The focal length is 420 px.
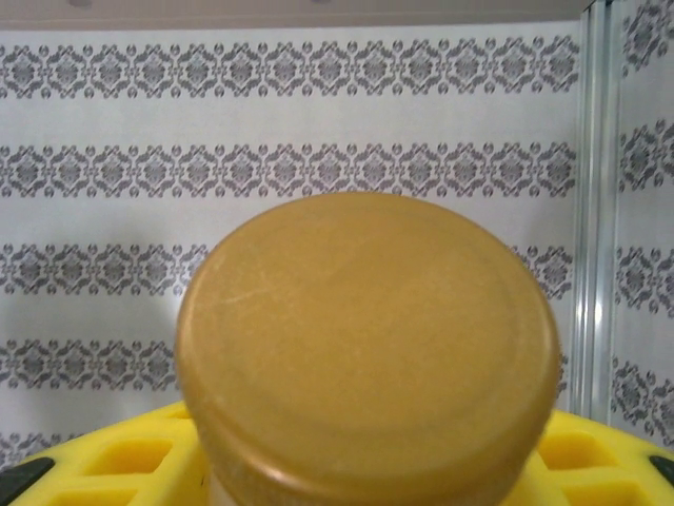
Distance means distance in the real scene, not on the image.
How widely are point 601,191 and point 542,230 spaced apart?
8.1 centimetres

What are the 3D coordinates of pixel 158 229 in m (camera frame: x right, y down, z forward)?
(-0.245, -0.039, 0.566)

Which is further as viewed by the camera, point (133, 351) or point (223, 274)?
point (133, 351)

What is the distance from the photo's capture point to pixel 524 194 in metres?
0.542

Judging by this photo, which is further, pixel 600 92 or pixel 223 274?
pixel 600 92

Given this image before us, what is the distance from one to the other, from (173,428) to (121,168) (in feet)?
1.901

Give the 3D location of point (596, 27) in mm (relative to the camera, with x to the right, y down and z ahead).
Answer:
(316, -280, 500)

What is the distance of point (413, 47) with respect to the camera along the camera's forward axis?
0.541 meters

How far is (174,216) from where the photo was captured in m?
0.564

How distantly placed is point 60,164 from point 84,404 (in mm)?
336

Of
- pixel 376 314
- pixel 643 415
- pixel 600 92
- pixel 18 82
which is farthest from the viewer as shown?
pixel 18 82

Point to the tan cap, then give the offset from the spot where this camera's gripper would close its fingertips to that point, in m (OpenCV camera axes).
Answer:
(369, 348), offset (0.003, -0.024, -0.043)

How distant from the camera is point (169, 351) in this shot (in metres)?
0.573

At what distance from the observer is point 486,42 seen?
1.758 ft

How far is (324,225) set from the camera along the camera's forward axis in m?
0.062

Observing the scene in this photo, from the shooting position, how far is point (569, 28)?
52.7 cm

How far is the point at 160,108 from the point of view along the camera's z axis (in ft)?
1.831

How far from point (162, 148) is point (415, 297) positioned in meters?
0.584
